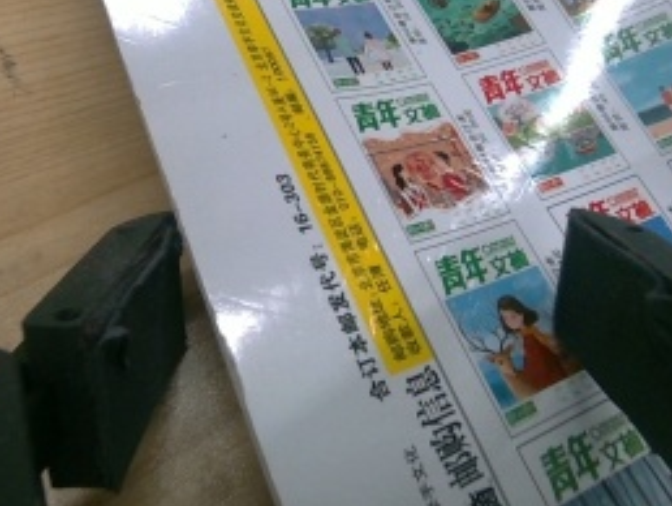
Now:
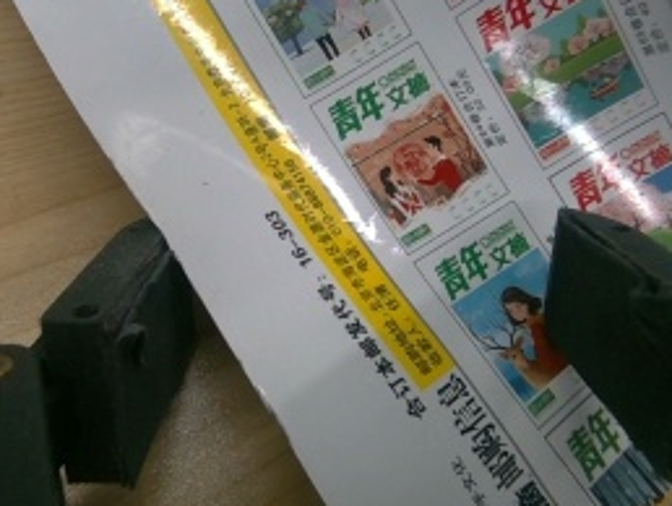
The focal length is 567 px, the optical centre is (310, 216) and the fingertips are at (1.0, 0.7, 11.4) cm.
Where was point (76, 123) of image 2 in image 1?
[106, 116]
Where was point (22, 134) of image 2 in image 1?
[54, 130]
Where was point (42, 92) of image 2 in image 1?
[69, 89]
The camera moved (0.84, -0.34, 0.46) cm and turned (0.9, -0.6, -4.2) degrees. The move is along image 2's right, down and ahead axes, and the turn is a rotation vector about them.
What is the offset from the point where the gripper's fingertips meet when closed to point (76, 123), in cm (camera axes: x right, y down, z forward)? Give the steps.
In image 1: (106, 116)
Lens distortion: small
Corrected for the turn = (106, 116) rotated by (-0.9, 0.6, 4.2) degrees = (121, 111)
Shift in x = 121 − 76 = 45 px
Pixels from centre = 121 − 310 = -189 px
Depth = (focal length × move right − pixels from centre × move ahead) ÷ shift = (567 × 0.84 − (-189) × 0.46) ÷ 45 = (476.28 − (-86.94)) ÷ 45 = 563.22 ÷ 45 = 12.5 cm
Right of the camera = (x − centre x) × depth ÷ focal length = (76 − 310) × 12.5 ÷ 567 = -5.2 cm
Down from the camera = (y − centre y) × depth ÷ focal length = (123 − 216) × 12.5 ÷ 567 = -2.1 cm
Offset = (right, down, depth) − fingertips = (-5.2, -2.1, 12.5) − (1.0, 0.7, 11.4) = (-6.2, -2.8, 1.1) cm
Is that point where the fingertips would close? no
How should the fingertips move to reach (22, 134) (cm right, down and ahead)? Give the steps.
In image 1: (54, 130)
Lens distortion: small
Corrected for the turn = (54, 130) rotated by (-0.9, 0.6, 4.2) degrees = (68, 121)
Shift in x = 68 − 22 = 46 px
Pixels from centre = 68 − 310 = -242 px
Depth = (focal length × move right − pixels from centre × move ahead) ÷ shift = (567 × 0.84 − (-242) × 0.46) ÷ 46 = (476.28 − (-111.32)) ÷ 46 = 587.6 ÷ 46 = 12.8 cm
Right of the camera = (x − centre x) × depth ÷ focal length = (22 − 310) × 12.8 ÷ 567 = -6.5 cm
Down from the camera = (y − centre y) × depth ÷ focal length = (134 − 216) × 12.8 ÷ 567 = -1.9 cm
Offset = (right, down, depth) − fingertips = (-6.5, -1.9, 12.8) − (1.0, 0.7, 11.4) = (-7.5, -2.6, 1.4) cm
Is that point where the fingertips would close? no
